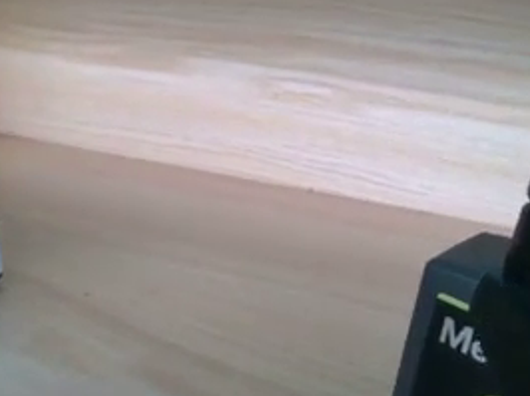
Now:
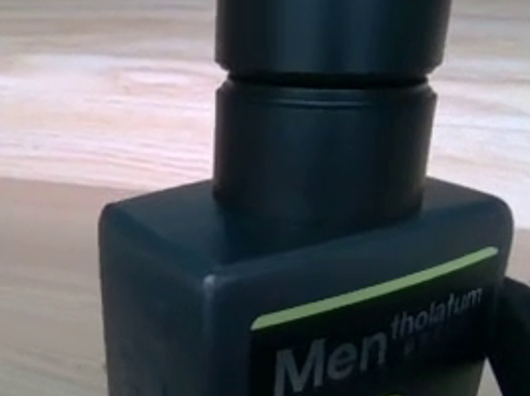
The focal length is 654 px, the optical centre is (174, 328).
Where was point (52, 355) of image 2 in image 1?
[237, 328]
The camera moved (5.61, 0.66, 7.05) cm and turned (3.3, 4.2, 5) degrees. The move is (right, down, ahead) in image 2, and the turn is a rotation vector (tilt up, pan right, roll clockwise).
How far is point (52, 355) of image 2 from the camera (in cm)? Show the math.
In image 1: (237, 328)
Lens distortion: small
Without the rotation = (237, 328) rotated by (-3.3, -4.2, -5) degrees = (190, 362)
Parallax in x = 190 - 52 = 138 px
Pixels from centre = 190 - 174 = 16 px
Depth = (focal length × move right - pixels from centre × move ahead) / parallax = (654 × 5.61 - 16 × 7.05) / 138 = (3668.94 - 112.8) / 138 = 3556.14 / 138 = 25.8 cm
